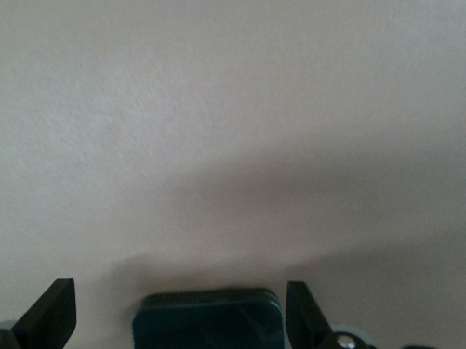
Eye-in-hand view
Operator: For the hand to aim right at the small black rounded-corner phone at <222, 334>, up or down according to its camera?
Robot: Down.
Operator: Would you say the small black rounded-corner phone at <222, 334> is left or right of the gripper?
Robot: Right.
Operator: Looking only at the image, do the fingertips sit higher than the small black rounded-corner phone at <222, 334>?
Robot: Yes.
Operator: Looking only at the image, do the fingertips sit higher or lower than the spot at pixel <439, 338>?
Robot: Higher.
